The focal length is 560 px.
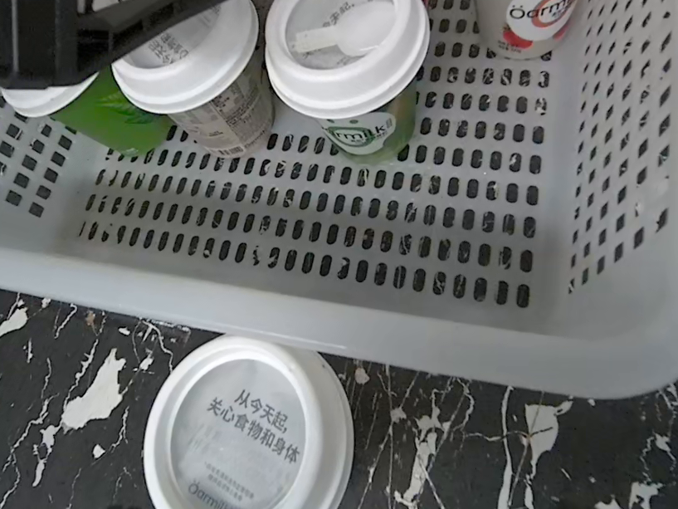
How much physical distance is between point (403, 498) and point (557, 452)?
6.6 centimetres

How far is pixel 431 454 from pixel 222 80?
0.18 m

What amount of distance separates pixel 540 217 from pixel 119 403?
0.23m

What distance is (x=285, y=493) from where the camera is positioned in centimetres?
18.4

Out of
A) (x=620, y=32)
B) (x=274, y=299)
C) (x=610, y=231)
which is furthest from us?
(x=620, y=32)

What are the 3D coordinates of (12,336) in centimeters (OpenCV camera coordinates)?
(-18.4, 4.2, 32.1)

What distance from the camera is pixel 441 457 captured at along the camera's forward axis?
0.24 meters

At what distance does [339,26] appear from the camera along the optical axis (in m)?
0.24

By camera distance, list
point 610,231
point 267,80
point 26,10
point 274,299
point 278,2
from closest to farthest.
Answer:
point 26,10
point 274,299
point 610,231
point 278,2
point 267,80

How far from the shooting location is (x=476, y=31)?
30.9 centimetres

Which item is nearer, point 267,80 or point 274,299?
point 274,299

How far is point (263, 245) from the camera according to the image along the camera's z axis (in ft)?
0.96

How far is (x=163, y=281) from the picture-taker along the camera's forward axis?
0.592ft

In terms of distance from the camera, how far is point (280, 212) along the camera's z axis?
0.977 feet

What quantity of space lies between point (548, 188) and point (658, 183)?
0.305 ft

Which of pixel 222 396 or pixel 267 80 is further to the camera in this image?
pixel 267 80

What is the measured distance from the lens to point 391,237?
0.924 ft

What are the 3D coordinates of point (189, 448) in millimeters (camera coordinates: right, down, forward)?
(-51, 62, 198)

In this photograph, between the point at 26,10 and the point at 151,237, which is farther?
the point at 151,237

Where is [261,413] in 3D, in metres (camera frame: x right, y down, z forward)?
(-0.027, 0.052, 0.201)

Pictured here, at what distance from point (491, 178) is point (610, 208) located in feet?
0.25

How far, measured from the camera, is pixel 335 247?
283 millimetres

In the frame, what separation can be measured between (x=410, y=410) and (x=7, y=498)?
205mm
